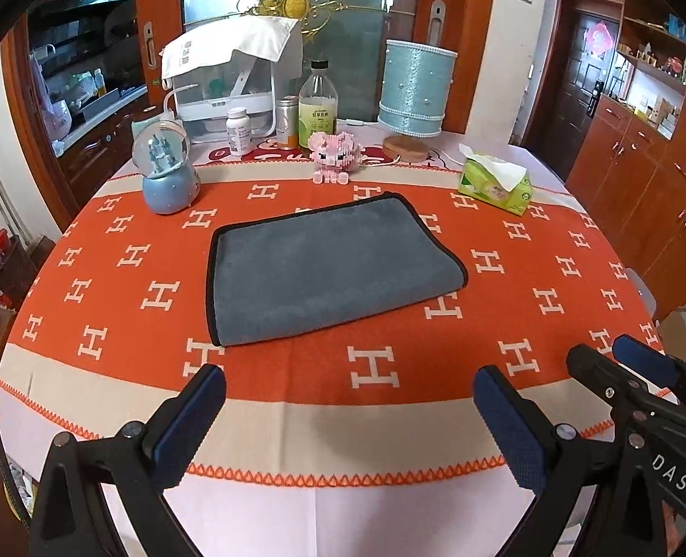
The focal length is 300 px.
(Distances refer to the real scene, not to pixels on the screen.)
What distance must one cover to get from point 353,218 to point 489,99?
2.060 feet

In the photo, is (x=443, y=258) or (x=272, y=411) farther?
(x=443, y=258)

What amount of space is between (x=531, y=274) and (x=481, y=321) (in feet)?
0.466

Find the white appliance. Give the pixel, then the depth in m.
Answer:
(233, 84), 0.515 m

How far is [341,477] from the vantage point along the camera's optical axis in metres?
0.210

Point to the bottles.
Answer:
(319,103)

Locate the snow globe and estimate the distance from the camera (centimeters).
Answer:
[168, 173], 38.0 centimeters

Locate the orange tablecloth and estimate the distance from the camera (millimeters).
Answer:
(396, 380), 272 millimeters

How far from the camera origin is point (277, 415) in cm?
24.3

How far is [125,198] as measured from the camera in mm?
463

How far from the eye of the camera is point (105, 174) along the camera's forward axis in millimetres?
1173

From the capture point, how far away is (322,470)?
214 millimetres

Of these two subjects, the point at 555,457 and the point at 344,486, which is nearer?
the point at 555,457

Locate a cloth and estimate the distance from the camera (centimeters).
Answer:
(238,43), 41.0 centimeters

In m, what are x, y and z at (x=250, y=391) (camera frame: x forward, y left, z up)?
(0.257, 0.088, -0.107)

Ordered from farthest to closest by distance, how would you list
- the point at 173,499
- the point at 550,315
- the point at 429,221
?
the point at 429,221, the point at 550,315, the point at 173,499

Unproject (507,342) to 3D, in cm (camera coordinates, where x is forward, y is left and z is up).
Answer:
(30.3, -19.4, -7.4)

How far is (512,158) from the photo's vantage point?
2.164 feet

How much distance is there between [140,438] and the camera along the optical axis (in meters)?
0.061

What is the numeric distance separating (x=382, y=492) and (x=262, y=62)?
72.2cm

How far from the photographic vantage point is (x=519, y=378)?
0.272 metres

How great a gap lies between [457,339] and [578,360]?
19.1 cm
